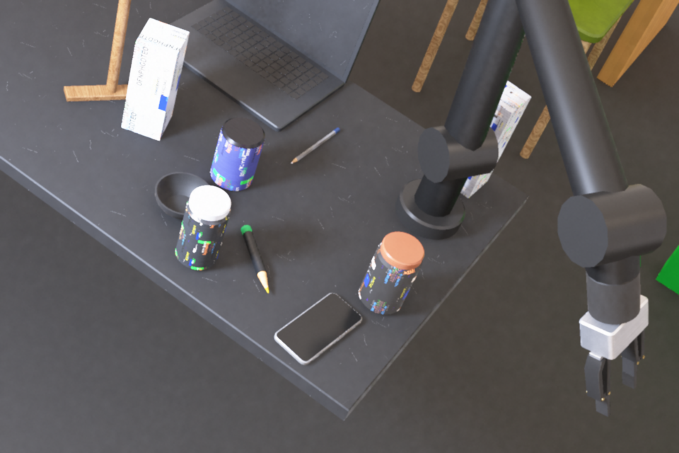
the laptop at (276, 52) compared to the jar at (392, 272), nearer	the jar
line length the phone at (317, 328) to the point at (502, 162)	5.1 ft
depth of the point at (597, 248)	4.4 ft
